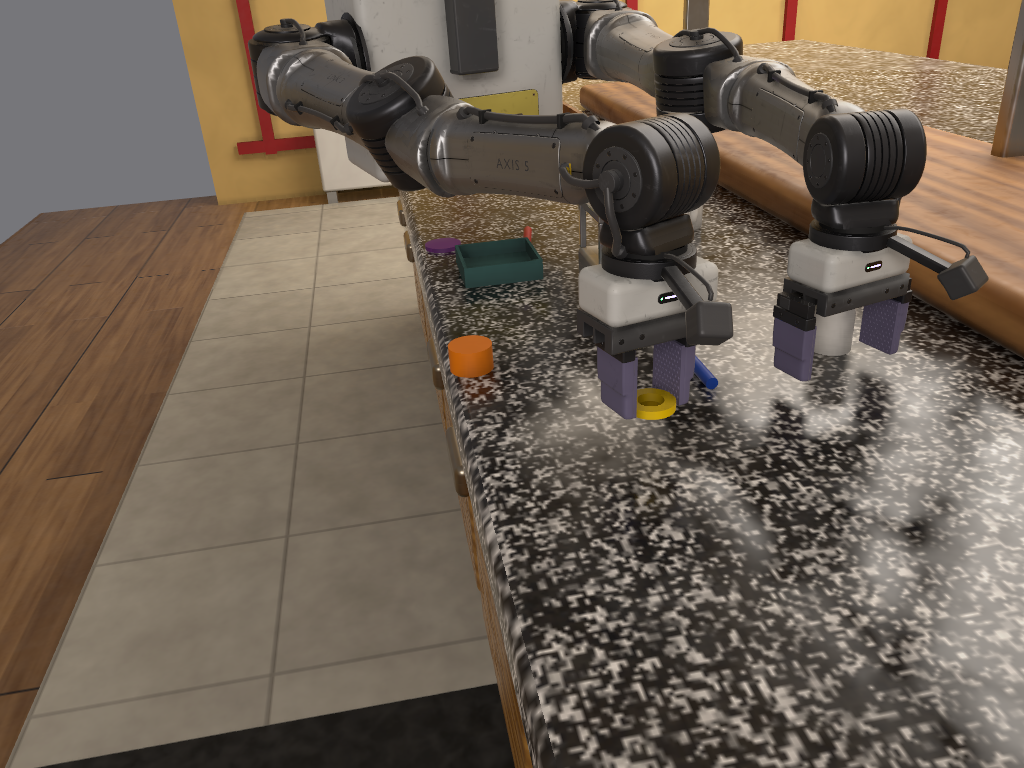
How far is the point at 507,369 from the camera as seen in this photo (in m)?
0.821

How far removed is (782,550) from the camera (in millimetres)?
551

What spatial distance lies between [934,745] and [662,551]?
0.194 meters

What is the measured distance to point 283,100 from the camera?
990 mm

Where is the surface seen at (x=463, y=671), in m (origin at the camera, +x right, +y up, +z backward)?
(-0.100, -0.593, -1.695)

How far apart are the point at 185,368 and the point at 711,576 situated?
2929 mm

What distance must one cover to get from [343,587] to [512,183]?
58.89 inches

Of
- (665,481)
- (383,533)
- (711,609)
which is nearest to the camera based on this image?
(711,609)

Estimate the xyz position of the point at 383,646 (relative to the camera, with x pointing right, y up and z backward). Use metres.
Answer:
(-0.277, -0.566, -1.771)

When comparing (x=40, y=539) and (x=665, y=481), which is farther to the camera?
(x=40, y=539)

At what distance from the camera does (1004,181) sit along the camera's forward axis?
1.100 metres

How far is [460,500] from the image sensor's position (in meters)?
2.002

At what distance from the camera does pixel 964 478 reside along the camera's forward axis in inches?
24.03

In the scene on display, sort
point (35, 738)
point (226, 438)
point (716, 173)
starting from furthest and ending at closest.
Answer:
point (226, 438)
point (35, 738)
point (716, 173)

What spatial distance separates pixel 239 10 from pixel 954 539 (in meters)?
5.279

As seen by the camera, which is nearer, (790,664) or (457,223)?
(790,664)

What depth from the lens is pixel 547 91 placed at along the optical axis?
1.214 meters

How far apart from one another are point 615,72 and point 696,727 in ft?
3.048

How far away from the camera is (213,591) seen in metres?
1.965

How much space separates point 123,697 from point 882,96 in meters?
2.255

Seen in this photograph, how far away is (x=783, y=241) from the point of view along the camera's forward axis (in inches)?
44.14

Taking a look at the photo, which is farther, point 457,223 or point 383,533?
point 383,533

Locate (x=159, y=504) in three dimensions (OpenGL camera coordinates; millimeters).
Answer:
(-990, -339, -2309)
